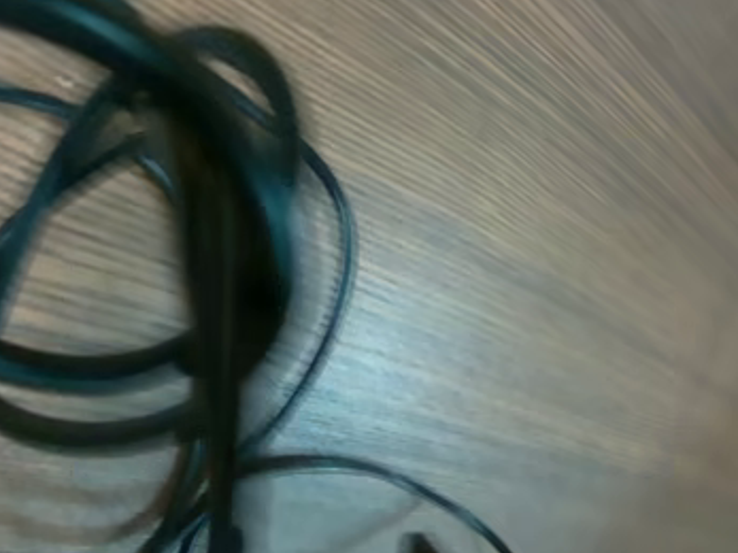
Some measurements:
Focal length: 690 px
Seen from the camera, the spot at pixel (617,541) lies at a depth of 0.327 meters.
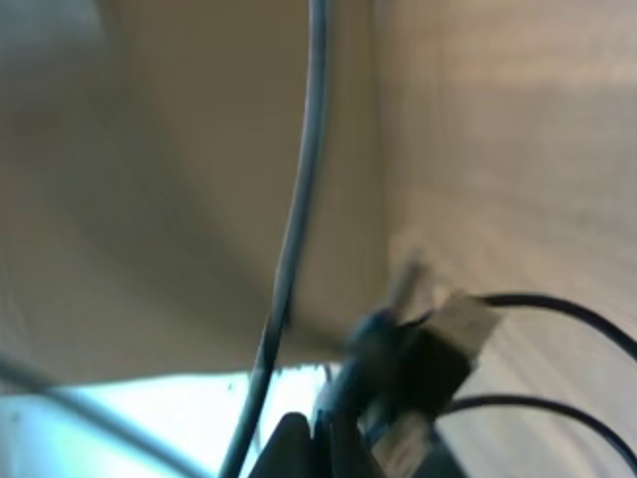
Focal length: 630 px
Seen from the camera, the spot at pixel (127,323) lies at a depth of 0.900 meters.
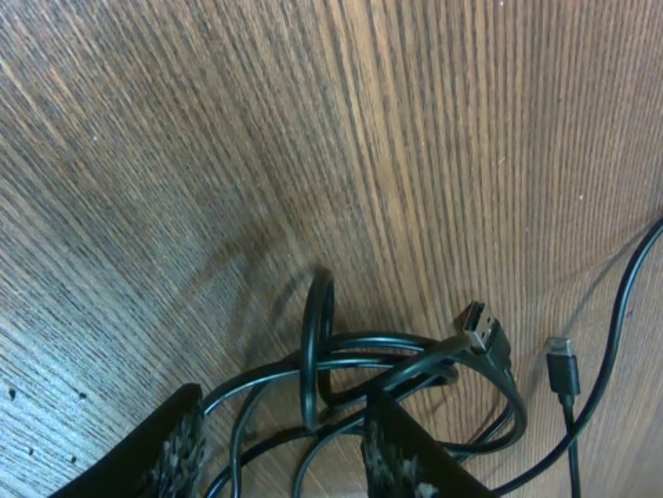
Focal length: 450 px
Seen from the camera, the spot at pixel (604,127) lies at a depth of 0.139 meters.
